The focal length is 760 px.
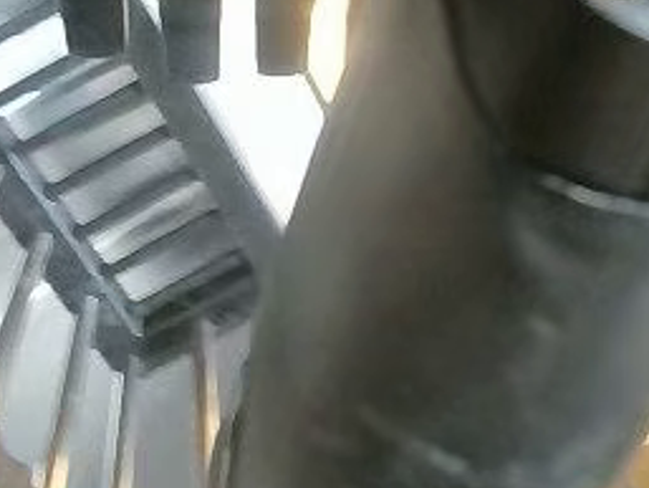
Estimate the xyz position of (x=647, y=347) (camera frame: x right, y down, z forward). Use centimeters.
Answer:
(2.3, 0.7, 5.8)

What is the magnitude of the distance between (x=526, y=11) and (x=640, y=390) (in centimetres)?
3.1

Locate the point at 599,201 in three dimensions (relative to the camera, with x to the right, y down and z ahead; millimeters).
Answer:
(17, -3, 49)

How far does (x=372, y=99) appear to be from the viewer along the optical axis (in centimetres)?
5.5

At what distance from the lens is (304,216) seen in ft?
0.220

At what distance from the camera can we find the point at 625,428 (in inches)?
2.48

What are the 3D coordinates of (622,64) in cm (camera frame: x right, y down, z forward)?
(1.7, -1.0, 4.4)

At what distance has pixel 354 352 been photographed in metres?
0.063

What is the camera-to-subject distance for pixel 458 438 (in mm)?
64

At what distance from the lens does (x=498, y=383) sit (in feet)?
0.196

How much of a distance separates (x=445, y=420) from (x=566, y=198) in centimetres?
2.2

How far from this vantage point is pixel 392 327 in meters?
0.060

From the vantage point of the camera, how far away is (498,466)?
0.065 metres

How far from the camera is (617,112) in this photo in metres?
0.046
